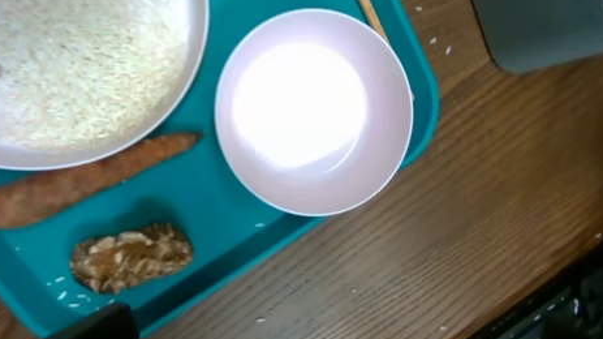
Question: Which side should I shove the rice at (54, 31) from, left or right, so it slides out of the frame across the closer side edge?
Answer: right

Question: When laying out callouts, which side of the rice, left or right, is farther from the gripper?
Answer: left

